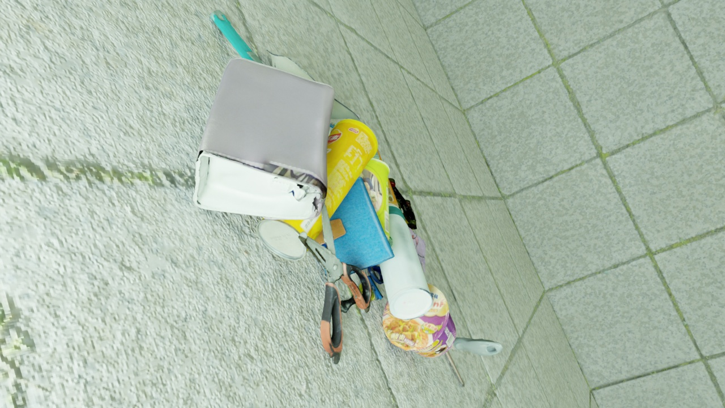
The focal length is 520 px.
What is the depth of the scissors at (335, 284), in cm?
66.2
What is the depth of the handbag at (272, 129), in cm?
62.2
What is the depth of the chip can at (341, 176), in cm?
68.5
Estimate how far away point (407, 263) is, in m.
0.82
